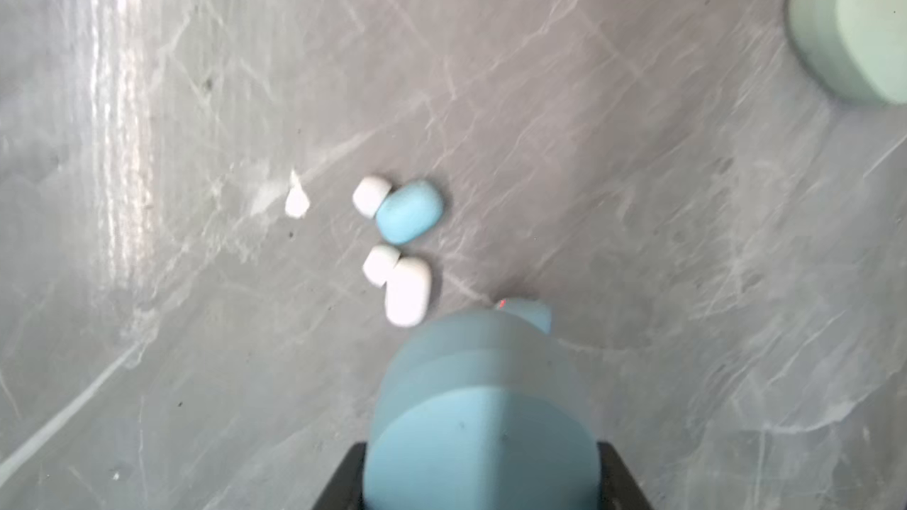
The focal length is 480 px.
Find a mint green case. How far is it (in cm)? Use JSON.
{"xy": [874, 14], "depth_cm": 15.5}
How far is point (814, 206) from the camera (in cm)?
19.9
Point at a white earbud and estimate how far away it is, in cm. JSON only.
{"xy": [405, 291], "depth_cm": 15.2}
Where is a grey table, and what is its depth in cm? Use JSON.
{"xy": [703, 223], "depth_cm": 18.8}
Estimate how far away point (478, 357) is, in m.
0.08
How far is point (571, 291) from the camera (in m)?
0.18
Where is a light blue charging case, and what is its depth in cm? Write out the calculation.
Location: (476, 372)
Edge pixels: (364, 470), (598, 470)
Apparent size = 598 - 364 = 234 px
Actual size ≈ 4.0 cm
Depth = focal length × actual size / apparent size = 480 × 4.0 / 234 = 8.2 cm
